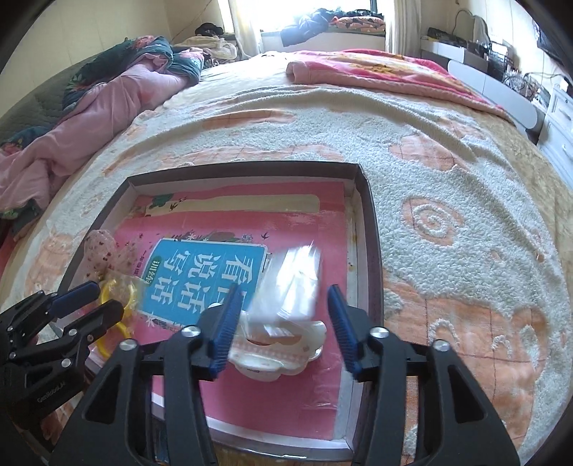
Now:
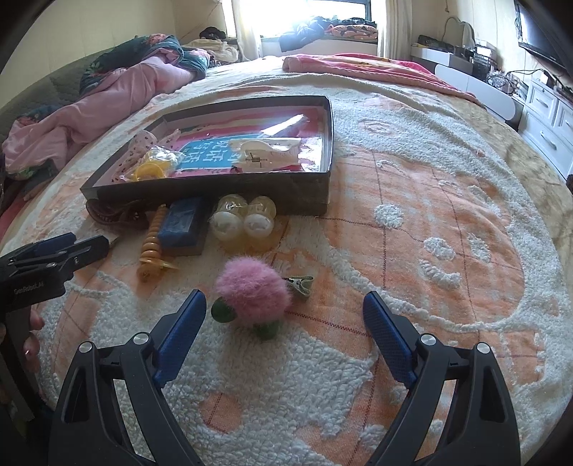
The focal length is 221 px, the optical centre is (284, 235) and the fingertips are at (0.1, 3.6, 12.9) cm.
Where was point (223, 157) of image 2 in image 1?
[205, 306]
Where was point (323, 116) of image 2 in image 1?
[354, 198]
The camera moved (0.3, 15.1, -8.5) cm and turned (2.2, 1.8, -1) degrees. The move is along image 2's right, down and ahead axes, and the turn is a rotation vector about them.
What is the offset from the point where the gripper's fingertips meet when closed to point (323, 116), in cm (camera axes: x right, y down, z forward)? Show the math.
In image 1: (354, 198)
Lens distortion: too large to triangulate
Depth by eye ≈ 28.5 cm
Right of the camera ≈ 5.8 cm
Down from the camera ≈ -17.4 cm
From the fingertips = (right, down, depth) − fingertips = (5.8, -17.4, 28.5) − (0.1, 3.6, 12.9) = (5.7, -21.0, 15.6) cm
Would the fingertips close on that exact spot? no
